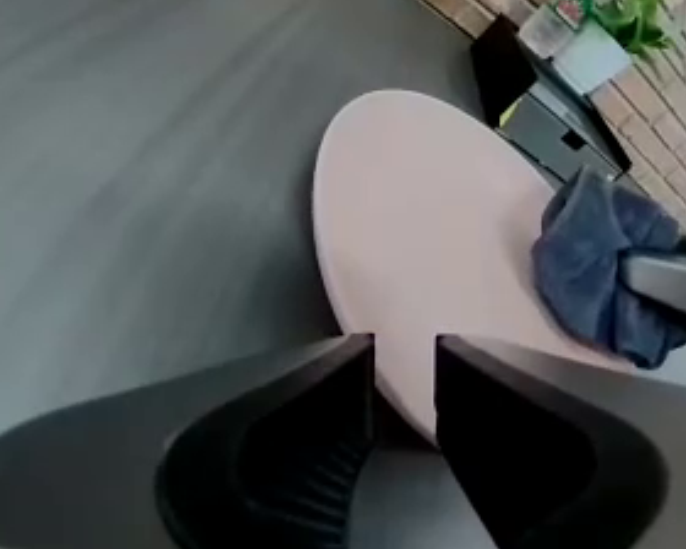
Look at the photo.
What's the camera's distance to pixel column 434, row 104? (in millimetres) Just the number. 239
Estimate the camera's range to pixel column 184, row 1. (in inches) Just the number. 7.9
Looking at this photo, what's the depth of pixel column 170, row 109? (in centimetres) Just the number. 16.6
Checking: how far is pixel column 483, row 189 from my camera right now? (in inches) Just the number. 10.5
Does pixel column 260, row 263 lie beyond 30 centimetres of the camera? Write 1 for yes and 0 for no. 0
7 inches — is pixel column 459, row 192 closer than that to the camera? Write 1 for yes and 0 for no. 0
